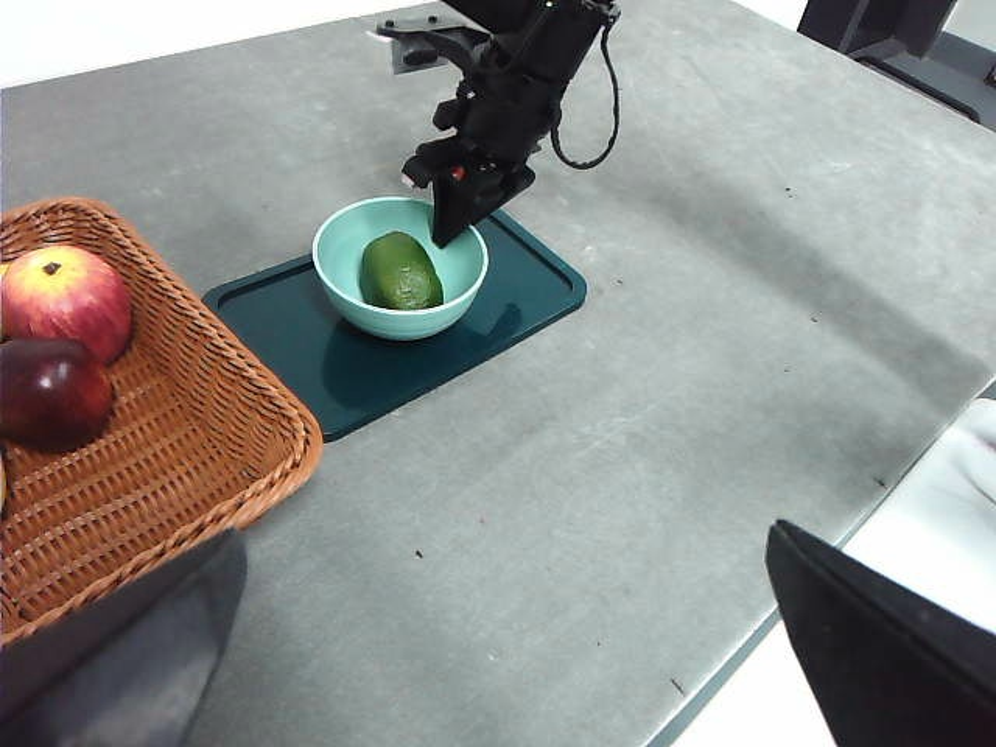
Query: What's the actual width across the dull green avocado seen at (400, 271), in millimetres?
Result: About 53 mm, judging by the image.
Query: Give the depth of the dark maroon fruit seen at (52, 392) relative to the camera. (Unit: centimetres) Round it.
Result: The dark maroon fruit seen at (52, 392) sits about 38 cm away.
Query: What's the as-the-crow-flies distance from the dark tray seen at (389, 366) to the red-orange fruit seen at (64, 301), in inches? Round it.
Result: About 8 in, straight-line.
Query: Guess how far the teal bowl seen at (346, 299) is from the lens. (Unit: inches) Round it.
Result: Roughly 19 in.
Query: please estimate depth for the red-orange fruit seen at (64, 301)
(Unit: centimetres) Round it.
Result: Somewhere near 41 cm.
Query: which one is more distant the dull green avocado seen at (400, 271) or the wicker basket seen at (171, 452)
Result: The farther one is the dull green avocado.
